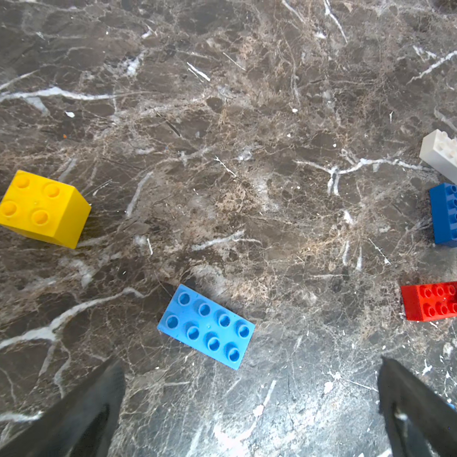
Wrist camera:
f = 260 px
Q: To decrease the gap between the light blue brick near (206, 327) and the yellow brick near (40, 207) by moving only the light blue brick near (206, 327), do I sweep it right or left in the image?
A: Left
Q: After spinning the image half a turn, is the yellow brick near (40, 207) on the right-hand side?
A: Yes
